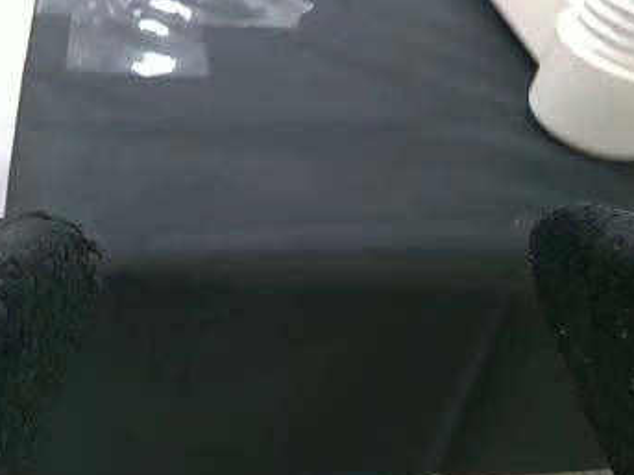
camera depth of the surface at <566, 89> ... 29.4 cm
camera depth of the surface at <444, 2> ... 39.2 cm
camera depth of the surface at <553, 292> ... 10.1 cm
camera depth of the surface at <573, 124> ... 29.8 cm
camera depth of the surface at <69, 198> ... 22.9 cm
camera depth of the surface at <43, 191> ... 23.1 cm
